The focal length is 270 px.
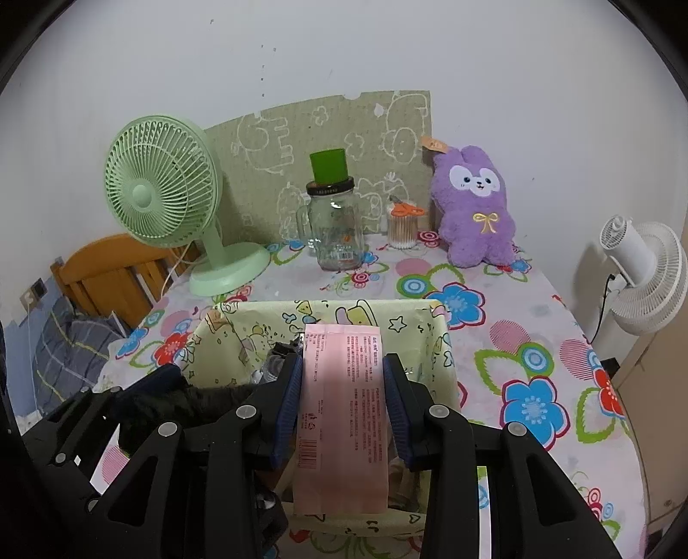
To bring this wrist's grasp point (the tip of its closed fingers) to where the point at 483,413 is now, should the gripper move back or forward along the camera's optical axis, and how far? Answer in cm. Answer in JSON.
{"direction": "forward", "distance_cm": 6.8}

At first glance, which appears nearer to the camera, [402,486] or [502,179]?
[402,486]

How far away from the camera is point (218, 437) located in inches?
2.47

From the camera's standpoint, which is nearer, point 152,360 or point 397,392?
point 397,392

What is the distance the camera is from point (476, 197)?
35.0cm

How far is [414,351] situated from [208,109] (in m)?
0.558

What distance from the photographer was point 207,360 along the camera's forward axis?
0.197m

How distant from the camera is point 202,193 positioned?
302 mm

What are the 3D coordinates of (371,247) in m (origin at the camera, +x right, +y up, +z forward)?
(0.054, 0.086, 0.474)

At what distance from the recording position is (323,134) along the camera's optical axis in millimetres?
419

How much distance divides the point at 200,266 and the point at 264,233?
0.515 feet

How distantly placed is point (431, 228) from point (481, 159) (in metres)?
0.178

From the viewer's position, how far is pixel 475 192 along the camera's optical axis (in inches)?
13.79

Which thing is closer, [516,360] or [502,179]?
[516,360]

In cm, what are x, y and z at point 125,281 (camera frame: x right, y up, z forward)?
(-69.0, 4.1, 63.5)

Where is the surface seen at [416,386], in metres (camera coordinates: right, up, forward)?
(0.028, -0.034, 0.093)

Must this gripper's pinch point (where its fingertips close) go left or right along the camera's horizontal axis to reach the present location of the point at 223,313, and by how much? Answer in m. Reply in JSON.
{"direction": "left", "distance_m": 0.106}

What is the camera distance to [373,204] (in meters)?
0.494

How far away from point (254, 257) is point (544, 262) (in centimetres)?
66.4

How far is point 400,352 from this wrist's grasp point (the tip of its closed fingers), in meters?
0.096

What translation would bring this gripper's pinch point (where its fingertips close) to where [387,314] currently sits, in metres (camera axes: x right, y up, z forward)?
(0.032, 0.022, 0.063)

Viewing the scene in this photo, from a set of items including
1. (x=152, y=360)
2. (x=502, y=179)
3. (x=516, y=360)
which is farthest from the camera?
(x=502, y=179)

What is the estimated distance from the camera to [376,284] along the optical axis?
0.380 m

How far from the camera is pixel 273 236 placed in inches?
21.85

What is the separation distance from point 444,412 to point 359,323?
127mm

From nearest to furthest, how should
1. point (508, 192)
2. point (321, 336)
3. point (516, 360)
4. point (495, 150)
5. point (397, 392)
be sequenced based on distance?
point (397, 392) < point (321, 336) < point (516, 360) < point (495, 150) < point (508, 192)

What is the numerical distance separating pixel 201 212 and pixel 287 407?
336mm
